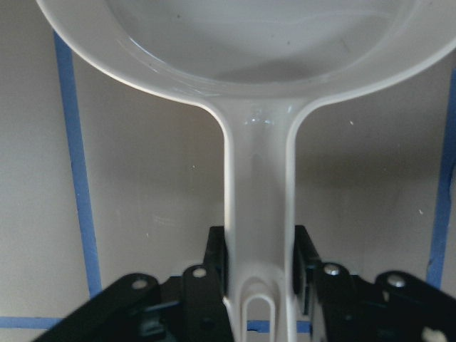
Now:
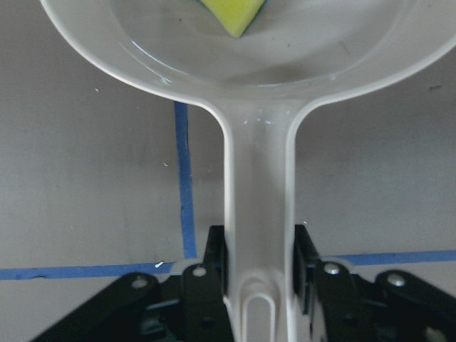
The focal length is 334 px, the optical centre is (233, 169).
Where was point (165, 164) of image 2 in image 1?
[420, 212]
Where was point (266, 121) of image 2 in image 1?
moved
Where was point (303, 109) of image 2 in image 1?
moved
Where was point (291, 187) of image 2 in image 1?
moved
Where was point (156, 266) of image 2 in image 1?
hidden
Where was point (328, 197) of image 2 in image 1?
out of view
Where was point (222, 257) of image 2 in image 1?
on the gripper
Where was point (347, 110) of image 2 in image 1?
out of view
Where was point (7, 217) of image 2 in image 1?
hidden
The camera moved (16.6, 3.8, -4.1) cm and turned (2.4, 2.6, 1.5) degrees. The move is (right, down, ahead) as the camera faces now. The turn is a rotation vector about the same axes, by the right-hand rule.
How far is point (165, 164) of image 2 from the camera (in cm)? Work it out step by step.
Same point in image 1: (420, 212)
Lens distortion: small
With the camera's turn undone = (420, 212) rotated by (-2.4, -2.6, -1.5) degrees = (403, 220)
Disparity in x = 403 − 165 = 238 px
Pixels from centre = 403 − 233 = 170 px
Depth = (focal length × move right − pixels from centre × move ahead) ÷ disparity = (334 × 16.6 − 170 × (-4.1)) ÷ 238 = (5544.4 − (-697)) ÷ 238 = 6241.4 ÷ 238 = 26.2 cm
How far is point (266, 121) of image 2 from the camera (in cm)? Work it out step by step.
Same point in image 1: it moved, so can't triangulate
Depth ≈ 14.5 cm
